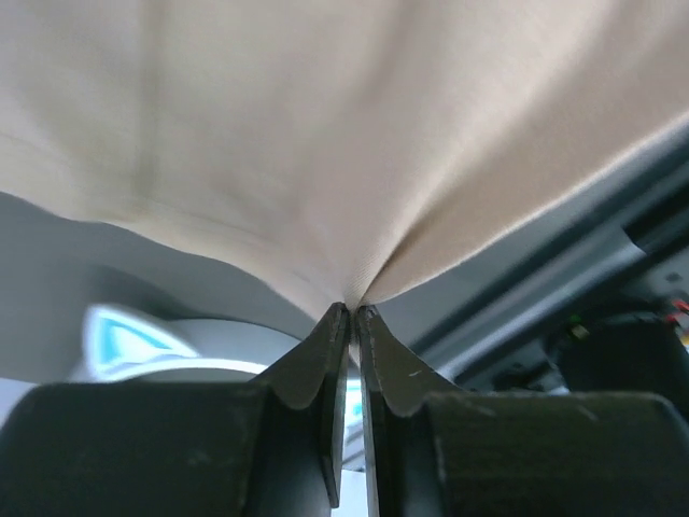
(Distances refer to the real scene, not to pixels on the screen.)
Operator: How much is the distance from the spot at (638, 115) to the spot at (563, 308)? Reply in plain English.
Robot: As the crow flies, the spot at (638, 115) to the spot at (563, 308) is 11.9 cm.
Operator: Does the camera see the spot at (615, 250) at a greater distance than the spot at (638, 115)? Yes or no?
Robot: yes
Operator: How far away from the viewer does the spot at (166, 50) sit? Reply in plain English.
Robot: Along the camera's viewing axis, the spot at (166, 50) is 12.7 cm out.
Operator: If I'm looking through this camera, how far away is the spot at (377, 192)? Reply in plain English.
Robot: The distance between the camera and the spot at (377, 192) comes out to 16.9 cm.
